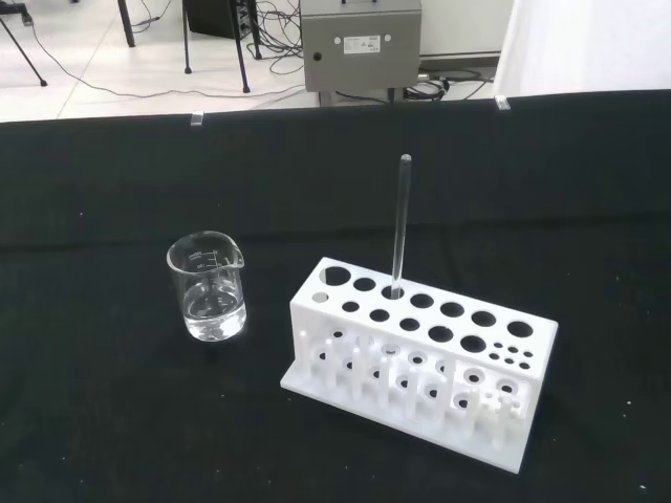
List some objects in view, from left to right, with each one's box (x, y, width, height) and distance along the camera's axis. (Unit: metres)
- clear glass beaker: [167, 231, 79, 111]; 0.679 m
- white test tube rack: [281, 258, 277, 215]; 0.548 m
- gray metal box: [301, 0, 120, 92]; 2.403 m
- glass stirring rod: [390, 154, 22, 146]; 0.470 m

